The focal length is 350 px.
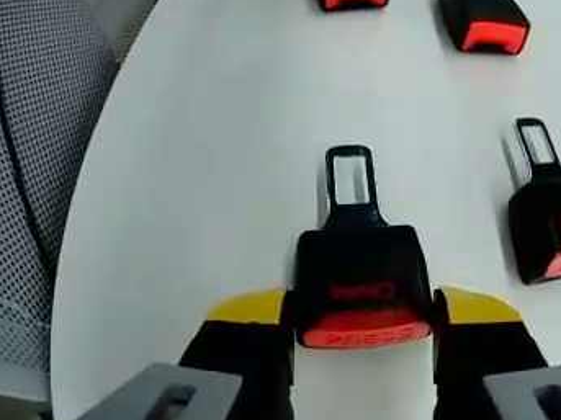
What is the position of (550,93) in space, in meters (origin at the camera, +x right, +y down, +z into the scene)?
(0.174, -0.070, 0.166)

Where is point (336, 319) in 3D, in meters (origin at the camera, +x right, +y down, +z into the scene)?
(0.019, 0.041, 0.124)

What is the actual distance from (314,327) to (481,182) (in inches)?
4.21

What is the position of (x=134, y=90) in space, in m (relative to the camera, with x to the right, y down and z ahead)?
(-0.097, -0.071, 0.202)

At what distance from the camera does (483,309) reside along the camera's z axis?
0.087 meters

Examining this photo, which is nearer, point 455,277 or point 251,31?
point 455,277

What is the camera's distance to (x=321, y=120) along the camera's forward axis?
0.176 meters

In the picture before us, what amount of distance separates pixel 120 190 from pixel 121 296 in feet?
0.184

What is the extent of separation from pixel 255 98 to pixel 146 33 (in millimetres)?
121

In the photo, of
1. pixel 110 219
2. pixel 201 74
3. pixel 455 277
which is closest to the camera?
pixel 455 277

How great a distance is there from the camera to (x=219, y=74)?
0.198m

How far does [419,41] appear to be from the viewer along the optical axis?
194mm

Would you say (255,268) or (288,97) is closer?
(255,268)

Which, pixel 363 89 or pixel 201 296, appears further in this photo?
pixel 363 89

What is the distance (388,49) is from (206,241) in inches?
6.17

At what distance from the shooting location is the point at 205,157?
0.573 ft

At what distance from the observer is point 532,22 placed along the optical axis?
0.641 ft

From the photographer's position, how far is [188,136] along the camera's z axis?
0.596 ft

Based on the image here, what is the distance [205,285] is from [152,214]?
45 mm

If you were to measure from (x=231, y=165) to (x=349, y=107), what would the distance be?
0.230 ft

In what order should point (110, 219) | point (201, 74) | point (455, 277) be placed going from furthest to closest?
1. point (201, 74)
2. point (110, 219)
3. point (455, 277)

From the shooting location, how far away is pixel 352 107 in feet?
0.582

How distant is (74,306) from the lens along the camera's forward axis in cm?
14.9
